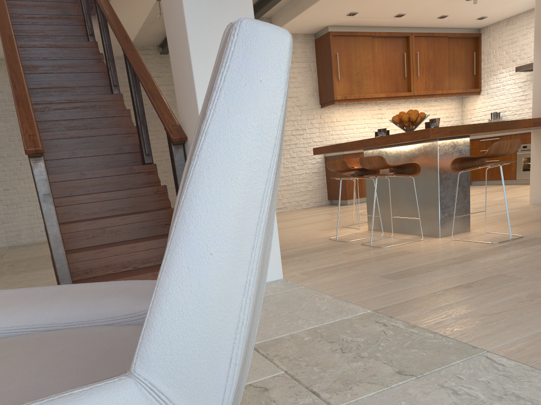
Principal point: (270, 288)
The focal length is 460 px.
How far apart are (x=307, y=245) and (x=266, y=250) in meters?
3.77

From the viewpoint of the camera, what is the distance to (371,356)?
1836mm

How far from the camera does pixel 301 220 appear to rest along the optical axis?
6482mm

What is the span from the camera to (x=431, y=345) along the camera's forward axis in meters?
1.87

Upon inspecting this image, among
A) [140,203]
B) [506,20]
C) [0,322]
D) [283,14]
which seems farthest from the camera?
[506,20]

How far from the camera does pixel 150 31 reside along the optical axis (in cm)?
725

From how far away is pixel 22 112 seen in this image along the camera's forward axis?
2.97 metres

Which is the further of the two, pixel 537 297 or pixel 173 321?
pixel 537 297

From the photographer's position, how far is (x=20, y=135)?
7402mm

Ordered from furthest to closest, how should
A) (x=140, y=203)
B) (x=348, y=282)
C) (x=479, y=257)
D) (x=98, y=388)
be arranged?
1. (x=140, y=203)
2. (x=479, y=257)
3. (x=348, y=282)
4. (x=98, y=388)

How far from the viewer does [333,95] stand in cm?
748

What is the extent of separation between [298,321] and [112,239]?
1.89 meters

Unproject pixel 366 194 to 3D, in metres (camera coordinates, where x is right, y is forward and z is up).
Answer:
(1.02, 4.86, 0.99)

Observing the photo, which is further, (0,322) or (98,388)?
(0,322)

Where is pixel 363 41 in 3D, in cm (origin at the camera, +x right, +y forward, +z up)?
(152, 754, 405)

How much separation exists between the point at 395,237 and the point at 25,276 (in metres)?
3.68

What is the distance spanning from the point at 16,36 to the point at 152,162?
294 cm

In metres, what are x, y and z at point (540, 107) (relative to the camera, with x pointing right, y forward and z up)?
(3.00, 5.13, 2.01)

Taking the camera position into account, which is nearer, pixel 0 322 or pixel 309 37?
pixel 0 322

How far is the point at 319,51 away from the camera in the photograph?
7572mm

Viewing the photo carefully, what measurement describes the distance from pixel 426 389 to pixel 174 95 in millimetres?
8097

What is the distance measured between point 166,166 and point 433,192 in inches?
89.7

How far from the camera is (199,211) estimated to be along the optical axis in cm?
65
